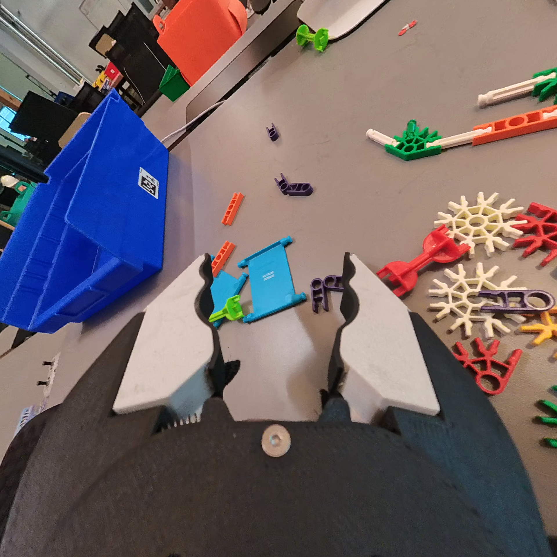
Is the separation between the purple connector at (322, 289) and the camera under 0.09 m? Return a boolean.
false
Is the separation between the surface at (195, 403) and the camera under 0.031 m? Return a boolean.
false
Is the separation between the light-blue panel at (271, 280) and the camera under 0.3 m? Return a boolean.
true
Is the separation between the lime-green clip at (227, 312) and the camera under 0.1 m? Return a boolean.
false
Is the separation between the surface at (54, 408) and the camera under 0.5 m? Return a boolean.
true
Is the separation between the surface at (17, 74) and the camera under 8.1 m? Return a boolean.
true
